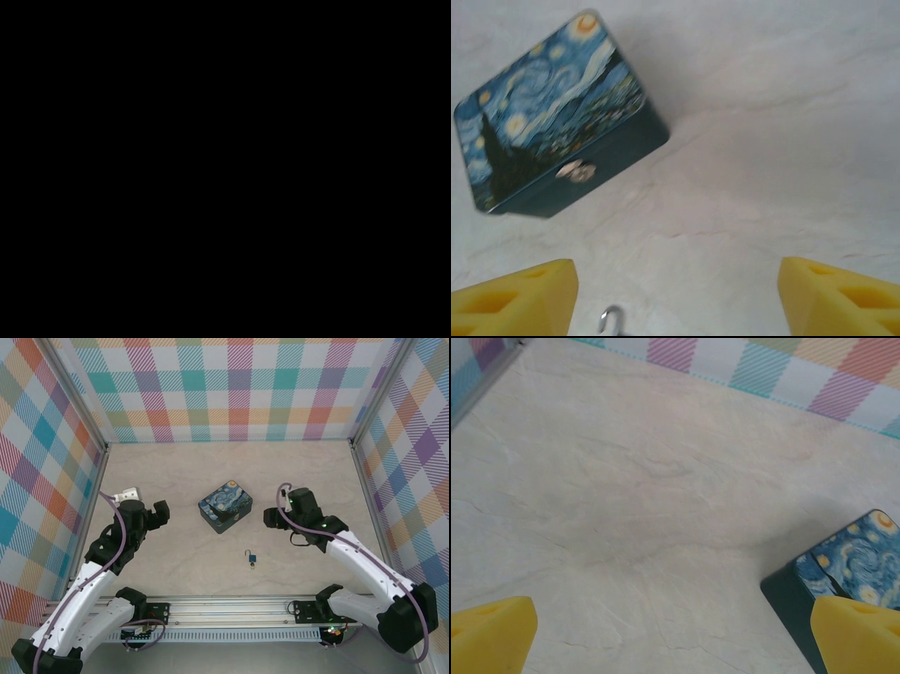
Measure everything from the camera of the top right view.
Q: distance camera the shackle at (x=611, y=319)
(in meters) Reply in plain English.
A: From the lens, the shackle at (x=611, y=319) is about 0.248 m away.
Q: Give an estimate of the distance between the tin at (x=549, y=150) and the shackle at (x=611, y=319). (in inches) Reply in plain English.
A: From the tin at (x=549, y=150) to the shackle at (x=611, y=319) it is 6.3 in.
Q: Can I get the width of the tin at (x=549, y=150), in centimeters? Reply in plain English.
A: Measured across, the tin at (x=549, y=150) comes to 17.4 cm.
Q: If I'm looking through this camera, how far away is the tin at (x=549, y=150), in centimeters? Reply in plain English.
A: Measured from the camera, the tin at (x=549, y=150) is 22.4 cm away.
